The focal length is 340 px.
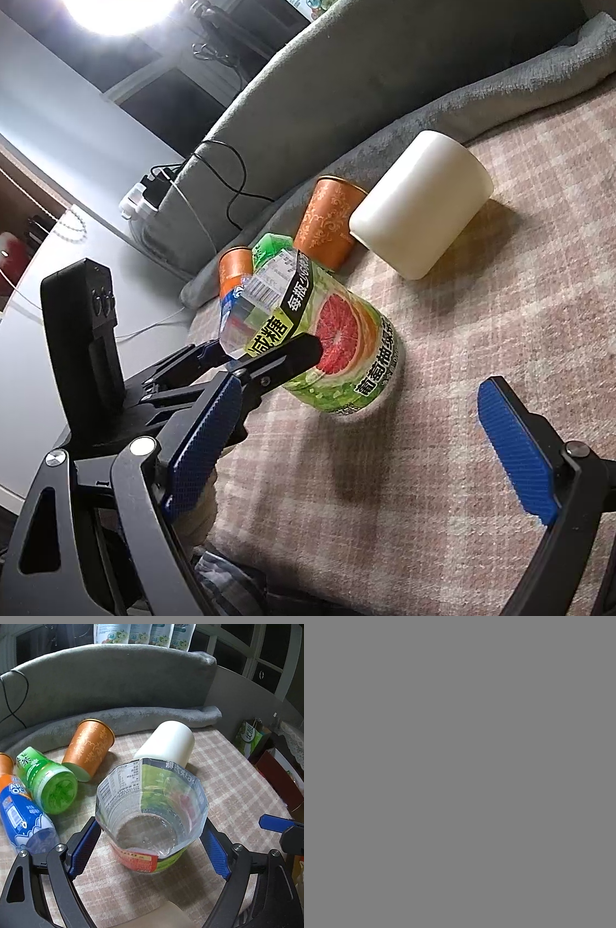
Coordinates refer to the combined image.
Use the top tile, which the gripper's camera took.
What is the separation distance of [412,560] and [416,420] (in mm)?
87

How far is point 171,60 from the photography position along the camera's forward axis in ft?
2.975

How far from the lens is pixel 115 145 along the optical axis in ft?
2.333

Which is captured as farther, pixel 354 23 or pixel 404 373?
pixel 354 23

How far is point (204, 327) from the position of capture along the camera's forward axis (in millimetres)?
618

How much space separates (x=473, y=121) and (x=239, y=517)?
43.5 centimetres

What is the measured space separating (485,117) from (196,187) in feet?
1.429

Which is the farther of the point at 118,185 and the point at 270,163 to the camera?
the point at 118,185

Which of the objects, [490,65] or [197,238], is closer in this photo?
[490,65]

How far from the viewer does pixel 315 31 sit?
27.2 centimetres

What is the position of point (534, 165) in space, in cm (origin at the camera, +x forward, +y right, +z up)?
(20.4, 17.6, 11.3)

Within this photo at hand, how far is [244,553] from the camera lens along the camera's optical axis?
236 millimetres

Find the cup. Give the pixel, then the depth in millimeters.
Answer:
[422, 206], 205 millimeters

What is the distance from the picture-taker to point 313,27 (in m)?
0.272

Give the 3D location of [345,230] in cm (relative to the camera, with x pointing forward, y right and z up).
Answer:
(32.4, 3.5, 7.6)

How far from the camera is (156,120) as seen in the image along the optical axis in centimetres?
85.7

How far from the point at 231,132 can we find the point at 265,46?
0.473ft

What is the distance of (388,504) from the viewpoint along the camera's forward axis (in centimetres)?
17.2
